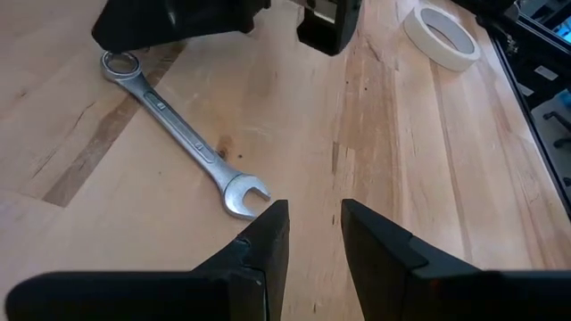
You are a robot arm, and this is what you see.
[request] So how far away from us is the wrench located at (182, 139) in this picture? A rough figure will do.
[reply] The camera is 155 mm from the wrench located at (182, 139).
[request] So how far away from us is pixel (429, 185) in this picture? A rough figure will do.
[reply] The camera is 216 mm from pixel (429, 185).
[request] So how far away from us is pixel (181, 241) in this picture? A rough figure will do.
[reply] The camera is 130 mm from pixel (181, 241).
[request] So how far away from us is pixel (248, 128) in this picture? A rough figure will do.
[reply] The camera is 178 mm from pixel (248, 128).
